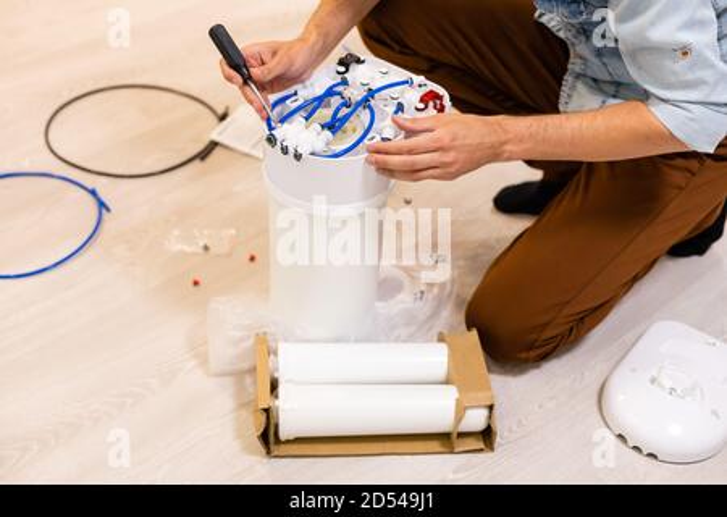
The cardboard tray at (390,445) to the screwdriver at (236,62), how far? -> My estimate is 0.59 m.
What is the true 3D distance from the white plastic housing at (344,196) to the spot at pixel (512,8)? -> About 0.50 m apart.
Tell me how far into the scene the white plastic housing at (344,196) sits, measured from the camera. -> 1.86 m, roughly.
Compute the depth of the screwdriver at (236,62) in camera coordinates. -> Depth: 1.89 m.
distance camera the spot at pixel (20,443) -> 1.98 m or so.
